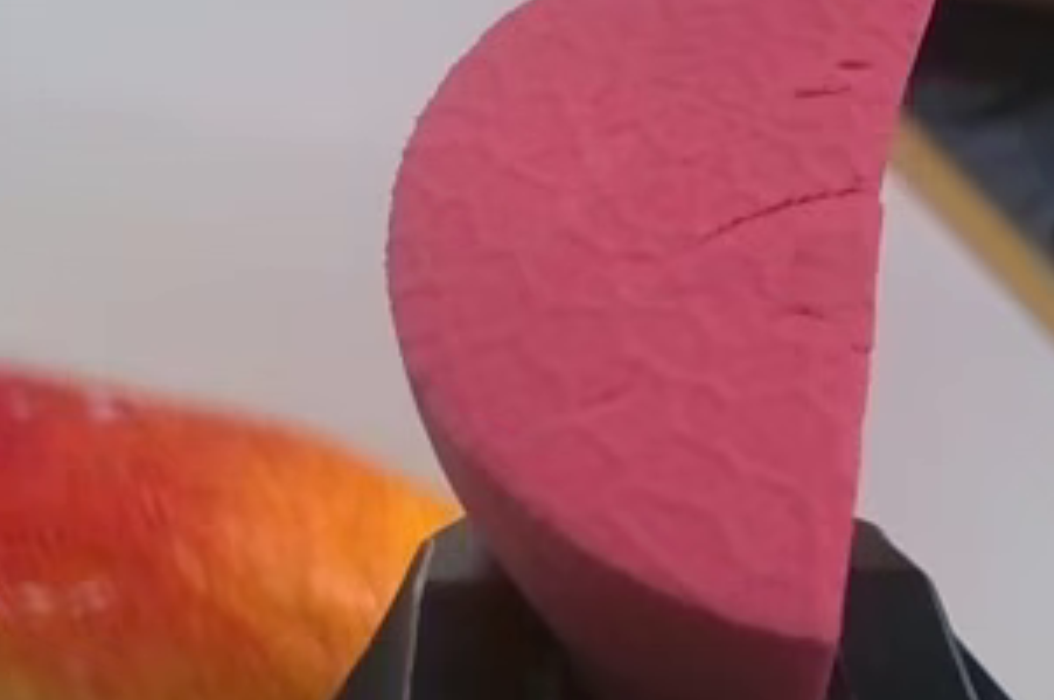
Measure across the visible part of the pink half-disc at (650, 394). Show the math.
Real size ≈ 2.3 cm
Edge pixels: (403, 356), (863, 427)
Size in the image = √((863 − 403)² + (427 − 356)²) = 465 px
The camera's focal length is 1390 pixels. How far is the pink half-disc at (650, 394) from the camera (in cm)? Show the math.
Distance = focal length × real size / size in the image = 1390 × 2.3 / 465 = 6.9 cm
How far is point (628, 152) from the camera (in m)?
0.07
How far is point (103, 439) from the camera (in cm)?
18.6
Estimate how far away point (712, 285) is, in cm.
6.9
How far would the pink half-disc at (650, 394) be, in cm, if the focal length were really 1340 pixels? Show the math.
Distance = focal length × real size / size in the image = 1340 × 2.3 / 465 = 6.6 cm
